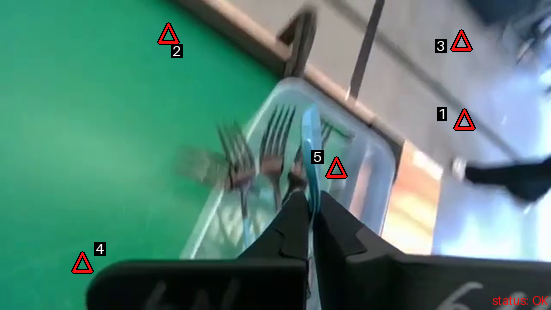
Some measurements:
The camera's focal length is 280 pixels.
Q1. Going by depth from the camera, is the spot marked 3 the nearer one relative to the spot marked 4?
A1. no

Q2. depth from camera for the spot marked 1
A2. roughly 2.03 m

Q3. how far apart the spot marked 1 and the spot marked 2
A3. roughly 2.28 m

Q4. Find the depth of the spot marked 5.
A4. roughly 0.30 m

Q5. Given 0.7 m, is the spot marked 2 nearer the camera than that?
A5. yes

